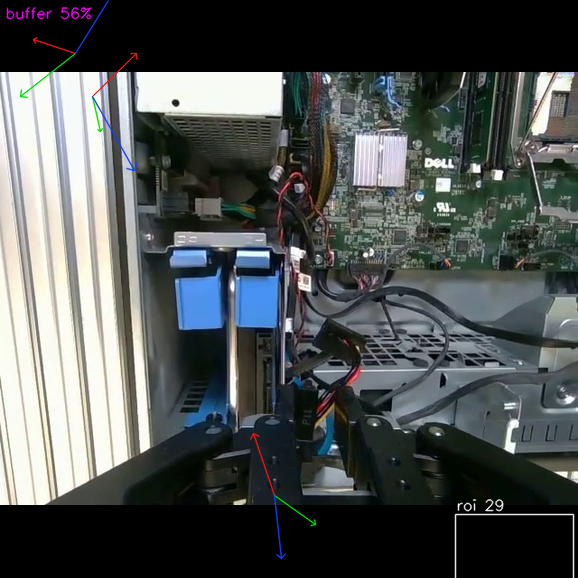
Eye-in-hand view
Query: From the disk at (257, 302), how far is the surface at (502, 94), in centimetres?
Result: 26.2
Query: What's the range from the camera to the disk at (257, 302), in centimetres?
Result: 17.8
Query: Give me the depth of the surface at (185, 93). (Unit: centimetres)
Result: 15.1
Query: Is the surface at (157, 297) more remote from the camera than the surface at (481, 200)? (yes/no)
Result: no
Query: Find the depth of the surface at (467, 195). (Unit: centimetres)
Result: 31.0
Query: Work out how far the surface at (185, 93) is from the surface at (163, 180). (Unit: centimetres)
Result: 4.6
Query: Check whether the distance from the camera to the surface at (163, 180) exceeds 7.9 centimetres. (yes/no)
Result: yes
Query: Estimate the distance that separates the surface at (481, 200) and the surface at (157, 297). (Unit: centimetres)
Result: 28.1
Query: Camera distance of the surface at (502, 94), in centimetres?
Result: 27.7
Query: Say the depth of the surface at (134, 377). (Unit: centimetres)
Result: 17.2
